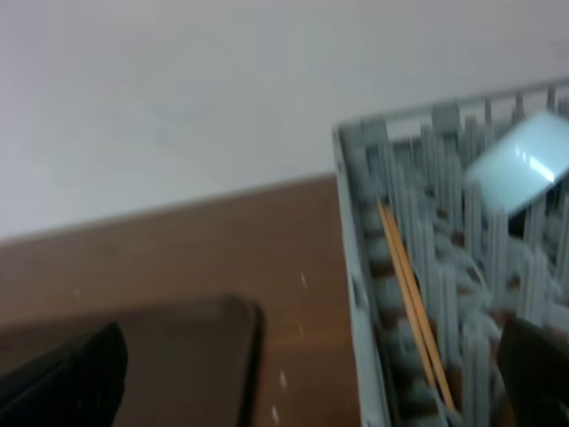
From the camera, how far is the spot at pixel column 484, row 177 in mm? 327 mm.
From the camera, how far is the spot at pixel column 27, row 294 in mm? 520 mm.
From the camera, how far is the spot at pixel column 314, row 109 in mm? 561 mm.
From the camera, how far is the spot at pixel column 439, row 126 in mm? 487 mm.
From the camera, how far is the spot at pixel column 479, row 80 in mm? 528 mm.
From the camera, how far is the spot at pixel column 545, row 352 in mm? 74 mm.
